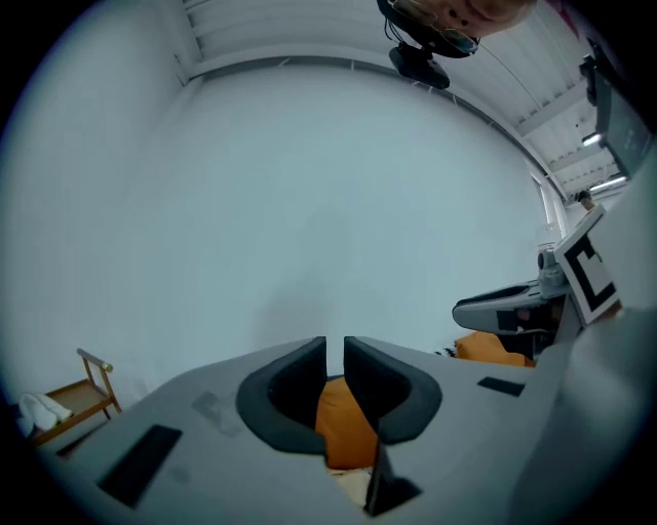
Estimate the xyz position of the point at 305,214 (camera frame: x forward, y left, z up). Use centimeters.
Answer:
(56.6, 9.2, 17.6)

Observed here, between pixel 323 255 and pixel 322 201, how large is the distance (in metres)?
0.215

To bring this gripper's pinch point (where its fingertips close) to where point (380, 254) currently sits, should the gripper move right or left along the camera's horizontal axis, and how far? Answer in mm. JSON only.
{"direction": "right", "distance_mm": 189}

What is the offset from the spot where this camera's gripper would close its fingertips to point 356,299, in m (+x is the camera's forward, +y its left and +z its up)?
(0.448, -0.091, -0.089)

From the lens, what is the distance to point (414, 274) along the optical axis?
0.600 metres

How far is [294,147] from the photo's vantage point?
23.18 inches

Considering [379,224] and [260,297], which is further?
[379,224]

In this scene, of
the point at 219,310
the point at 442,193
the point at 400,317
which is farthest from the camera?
the point at 442,193

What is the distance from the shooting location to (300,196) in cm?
57.0

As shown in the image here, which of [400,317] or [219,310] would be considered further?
[400,317]

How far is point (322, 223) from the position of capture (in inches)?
22.49

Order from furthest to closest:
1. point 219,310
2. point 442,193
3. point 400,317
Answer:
1. point 442,193
2. point 400,317
3. point 219,310

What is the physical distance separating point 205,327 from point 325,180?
75.3cm

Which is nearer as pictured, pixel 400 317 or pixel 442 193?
pixel 400 317

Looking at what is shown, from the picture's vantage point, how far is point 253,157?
561 millimetres

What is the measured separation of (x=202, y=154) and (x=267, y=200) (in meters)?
0.465

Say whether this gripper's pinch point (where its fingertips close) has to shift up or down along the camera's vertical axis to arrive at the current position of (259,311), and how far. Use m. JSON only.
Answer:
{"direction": "down", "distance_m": 0.125}

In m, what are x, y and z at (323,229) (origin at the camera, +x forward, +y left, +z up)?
(0.569, 0.022, 0.121)

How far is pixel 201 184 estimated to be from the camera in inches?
20.48

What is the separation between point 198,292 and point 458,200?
4.323 feet

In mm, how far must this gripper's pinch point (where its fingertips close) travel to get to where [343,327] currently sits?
472

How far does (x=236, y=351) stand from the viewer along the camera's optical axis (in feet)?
1.584

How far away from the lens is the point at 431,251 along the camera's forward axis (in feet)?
2.044

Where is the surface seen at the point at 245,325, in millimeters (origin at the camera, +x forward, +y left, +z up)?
(500, 305, -233)

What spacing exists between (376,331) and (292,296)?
344mm

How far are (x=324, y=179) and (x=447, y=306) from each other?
0.781 metres

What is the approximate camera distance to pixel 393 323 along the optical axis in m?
0.565
